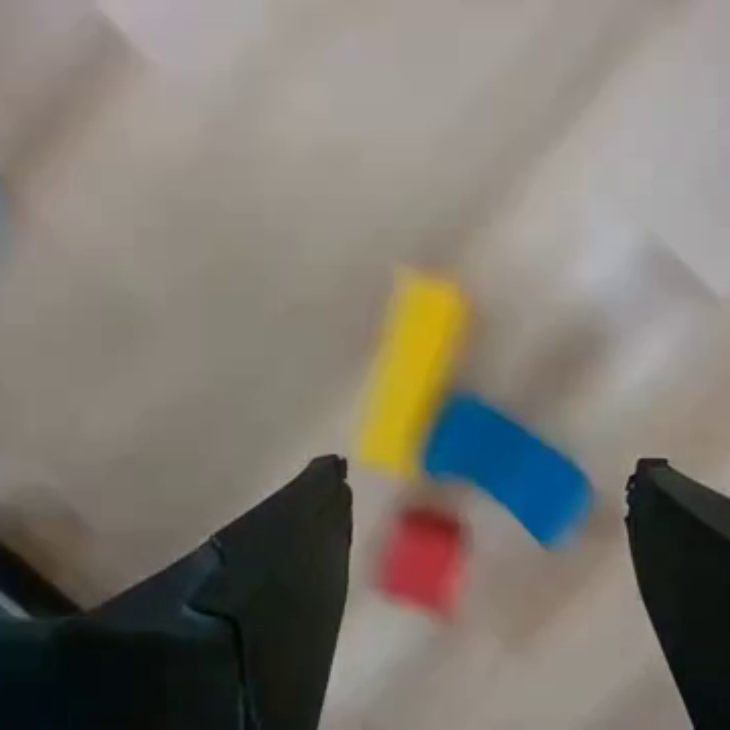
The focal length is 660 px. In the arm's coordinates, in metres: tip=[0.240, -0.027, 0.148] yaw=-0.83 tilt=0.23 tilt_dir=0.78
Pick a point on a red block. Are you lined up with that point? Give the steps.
Red block: at (422, 558)
Where the gripper would land: (461, 373)
Error right in the image ≈ -0.016 m
Error up in the image ≈ -0.067 m
Image right, in the arm's axes = (cos(yaw), sin(yaw)) = (cos(-0.83), sin(-0.83)) = (0.675, -0.738)
Image up, in the arm's axes = (-sin(yaw), cos(yaw)) = (0.738, 0.675)
Move = error right × image right + error up × image up = -0.016 × (0.675, -0.738) + (-0.067) × (0.738, 0.675) = (-0.060, -0.033) m
Target = tip + move = (0.240, -0.027) + (-0.060, -0.033) = (0.180, -0.060) m
Length of the move = √((-0.060)² + (-0.033)²) = 0.068 m
Lined up (within 0.02 m)? 0.068 ≥ 0.02, so no
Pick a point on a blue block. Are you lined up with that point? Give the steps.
Blue block: at (481, 449)
Where the gripper would land: (461, 373)
Error right in the image ≈ 0.008 m
Error up in the image ≈ -0.027 m
Image right, in the arm's axes = (cos(yaw), sin(yaw)) = (cos(-0.83), sin(-0.83)) = (0.675, -0.738)
Image up, in the arm's axes = (-sin(yaw), cos(yaw)) = (0.738, 0.675)
Move = error right × image right + error up × image up = 0.008 × (0.675, -0.738) + (-0.027) × (0.738, 0.675) = (-0.015, -0.024) m
Target = tip + move = (0.240, -0.027) + (-0.015, -0.024) = (0.225, -0.051) m
Length of the move = √((-0.015)² + (-0.024)²) = 0.028 m
Lined up (within 0.02 m)? 0.028 ≥ 0.02, so no
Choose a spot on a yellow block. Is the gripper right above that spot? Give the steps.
Yellow block: at (422, 331)
Where the gripper would land: (461, 373)
Error right in the image ≈ -0.015 m
Error up in the image ≈ 0.018 m
Image right, in the arm's axes = (cos(yaw), sin(yaw)) = (cos(-0.83), sin(-0.83)) = (0.675, -0.738)
Image up, in the arm's axes = (-sin(yaw), cos(yaw)) = (0.738, 0.675)
Move = error right × image right + error up × image up = -0.015 × (0.675, -0.738) + 0.018 × (0.738, 0.675) = (0.003, 0.023) m
Target = tip + move = (0.240, -0.027) + (0.003, 0.023) = (0.243, -0.004) m
Length of the move = √(0.003² + 0.023²) = 0.023 m
Lined up (within 0.02 m)? 0.023 ≥ 0.02, so no
